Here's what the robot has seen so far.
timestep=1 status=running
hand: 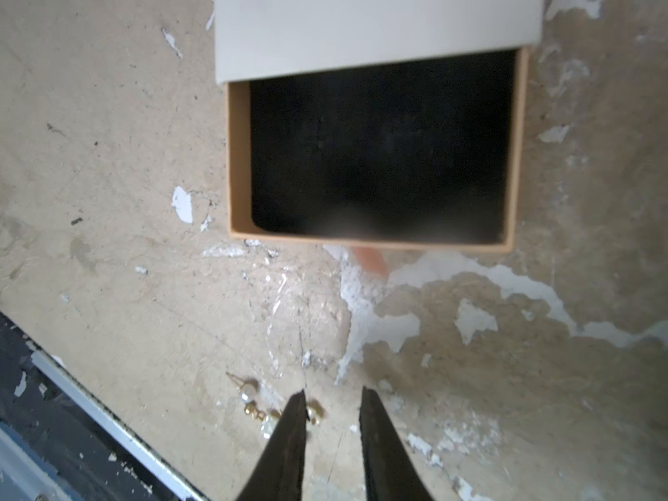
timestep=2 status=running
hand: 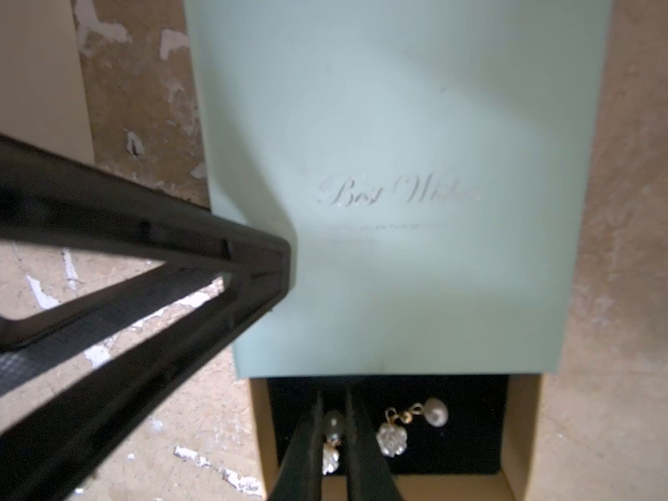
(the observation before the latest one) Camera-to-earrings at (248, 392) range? 13.5 cm
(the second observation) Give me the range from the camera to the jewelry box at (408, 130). 6.8 cm
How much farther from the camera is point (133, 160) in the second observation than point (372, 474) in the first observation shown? 3.2 cm
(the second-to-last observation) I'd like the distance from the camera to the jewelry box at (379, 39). 7.7 cm
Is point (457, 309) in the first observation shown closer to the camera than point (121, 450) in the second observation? yes
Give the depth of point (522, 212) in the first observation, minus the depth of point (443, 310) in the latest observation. 2.8 cm
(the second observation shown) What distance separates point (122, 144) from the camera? 10.3 cm
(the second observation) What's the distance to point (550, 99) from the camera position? 6.5 cm
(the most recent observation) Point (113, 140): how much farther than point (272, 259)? 3.4 cm
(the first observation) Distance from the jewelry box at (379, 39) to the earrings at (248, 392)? 14.2 cm
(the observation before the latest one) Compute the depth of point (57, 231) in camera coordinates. 16.2 cm
